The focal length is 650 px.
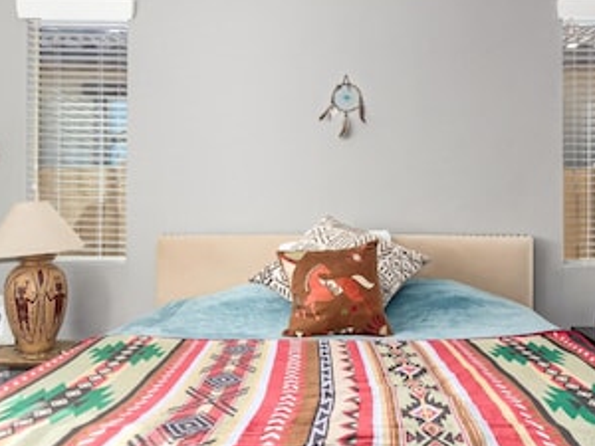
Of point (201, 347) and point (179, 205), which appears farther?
point (179, 205)

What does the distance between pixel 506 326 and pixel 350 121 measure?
136 centimetres

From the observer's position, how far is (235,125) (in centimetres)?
341

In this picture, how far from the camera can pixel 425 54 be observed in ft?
10.9

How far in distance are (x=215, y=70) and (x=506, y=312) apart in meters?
1.90

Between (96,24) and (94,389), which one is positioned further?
(96,24)

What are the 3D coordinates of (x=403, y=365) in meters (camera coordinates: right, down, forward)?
(0.34, 0.44, 2.02)

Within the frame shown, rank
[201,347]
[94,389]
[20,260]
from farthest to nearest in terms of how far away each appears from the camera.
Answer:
1. [20,260]
2. [201,347]
3. [94,389]

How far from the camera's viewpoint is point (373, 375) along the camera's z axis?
1.91 metres

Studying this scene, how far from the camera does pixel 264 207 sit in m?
3.40

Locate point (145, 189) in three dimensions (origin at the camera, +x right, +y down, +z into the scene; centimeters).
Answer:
(-78, -18, 346)

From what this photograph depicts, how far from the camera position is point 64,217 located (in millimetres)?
3543

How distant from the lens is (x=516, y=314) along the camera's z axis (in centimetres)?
268

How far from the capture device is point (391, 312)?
9.15 ft

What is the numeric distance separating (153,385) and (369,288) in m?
1.01

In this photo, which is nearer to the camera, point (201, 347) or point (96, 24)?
point (201, 347)

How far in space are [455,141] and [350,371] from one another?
1.75m

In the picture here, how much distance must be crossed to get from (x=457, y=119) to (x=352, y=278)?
1.22m

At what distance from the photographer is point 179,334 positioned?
2.52 meters

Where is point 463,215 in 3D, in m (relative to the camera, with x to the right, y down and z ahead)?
(0.87, -0.04, 3.32)

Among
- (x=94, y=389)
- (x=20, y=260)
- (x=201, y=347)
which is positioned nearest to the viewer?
(x=94, y=389)

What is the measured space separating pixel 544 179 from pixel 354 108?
1.06 meters

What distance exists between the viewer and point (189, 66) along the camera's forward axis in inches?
135
